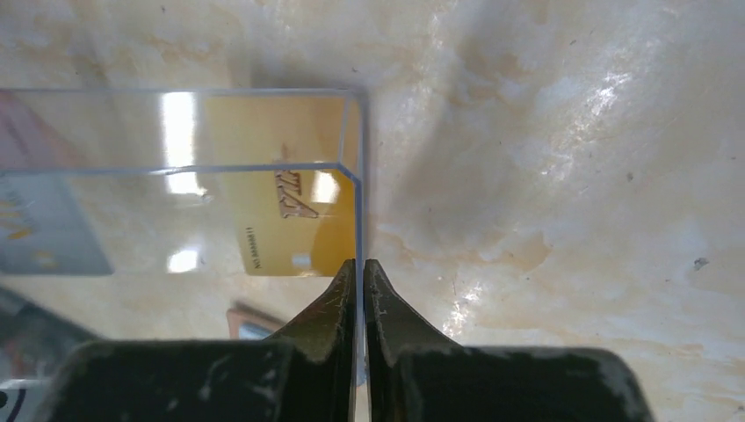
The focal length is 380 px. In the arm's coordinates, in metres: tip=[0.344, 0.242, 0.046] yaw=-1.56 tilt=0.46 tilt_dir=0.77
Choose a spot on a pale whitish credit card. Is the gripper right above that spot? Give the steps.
Pale whitish credit card: pixel (50, 245)
Going straight down, the gripper lands at: (383, 228)
Offset right in the picture: about -0.160 m
Offset up in the picture: about -0.017 m
Picture right, in the arm's axes = (cos(yaw), sin(yaw)) = (cos(-1.56), sin(-1.56)) = (0.011, -1.000)
Picture up, in the arm's axes = (-sin(yaw), cos(yaw)) = (1.000, 0.011)
Move = offset right * picture right + offset up * picture up = -0.160 * (0.011, -1.000) + (-0.017) * (1.000, 0.011) = (-0.019, 0.160) m
New position = tip + move = (0.344, 0.242) + (-0.019, 0.160) = (0.325, 0.402) m
Distance to move = sqrt((-0.019)^2 + 0.160^2) = 0.161 m
Lined up (within 0.02 m)? 0.161 >= 0.02, so no
